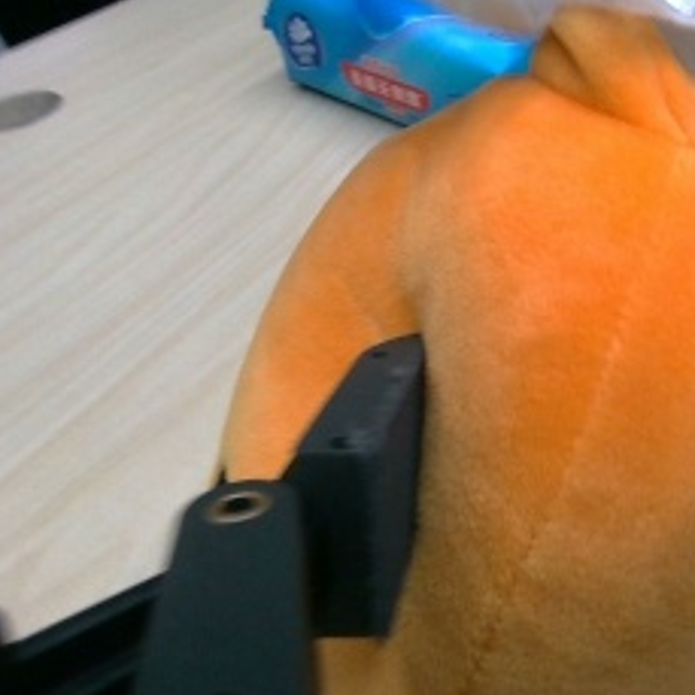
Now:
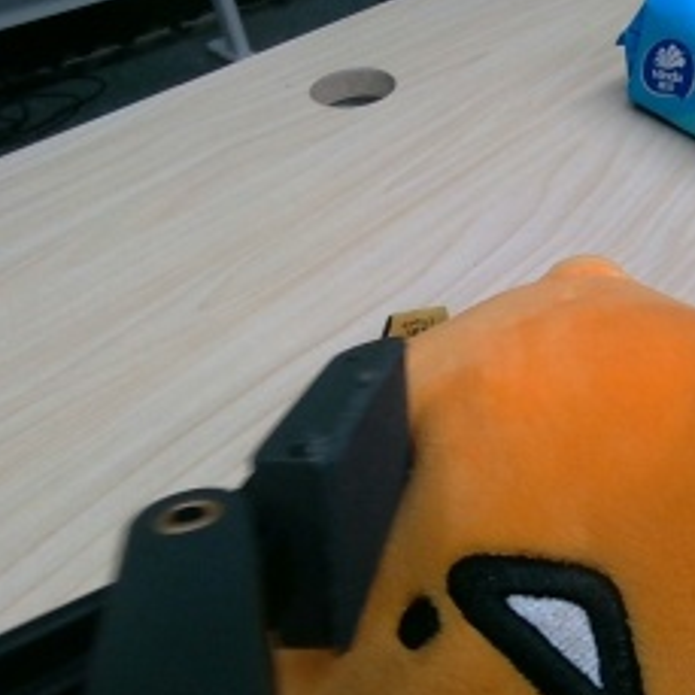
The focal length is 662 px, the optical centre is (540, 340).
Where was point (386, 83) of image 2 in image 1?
[51, 103]
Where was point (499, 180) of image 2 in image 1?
[148, 174]
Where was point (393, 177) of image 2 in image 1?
[38, 190]
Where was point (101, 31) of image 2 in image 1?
out of view
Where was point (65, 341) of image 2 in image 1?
out of view
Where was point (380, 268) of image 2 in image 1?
[6, 277]
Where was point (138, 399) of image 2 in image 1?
out of view
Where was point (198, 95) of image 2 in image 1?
out of view
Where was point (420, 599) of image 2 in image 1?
moved
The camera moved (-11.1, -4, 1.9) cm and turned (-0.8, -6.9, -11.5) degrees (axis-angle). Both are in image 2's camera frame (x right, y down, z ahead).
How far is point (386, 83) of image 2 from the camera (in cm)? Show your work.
Match in image 1: (51, 103)
Lens distortion: small
Corrected for the turn = (51, 103) rotated by (0.8, 6.9, 11.5) degrees = (214, 31)
Shift in x = 214 - 386 = -172 px
Pixels from centre = 214 - 540 = -326 px
Depth = (focal length * move right - pixels from centre * move ahead) / shift = (662 * (-11.1) - (-326) * 1.9) / (-172) = (-7348.2 - (-619.4)) / (-172) = -6728.8 / (-172) = 39.1 cm
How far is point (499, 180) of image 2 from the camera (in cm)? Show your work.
Match in image 1: (148, 174)
Lens distortion: small
Corrected for the turn = (148, 174) rotated by (0.8, 6.9, 11.5) degrees = (286, 111)
Shift in x = 286 - 499 = -213 px
Pixels from centre = 286 - 540 = -254 px
Depth = (focal length * move right - pixels from centre * move ahead) / shift = (662 * (-11.1) - (-254) * 1.9) / (-213) = (-7348.2 - (-482.6)) / (-213) = -6865.6 / (-213) = 32.2 cm
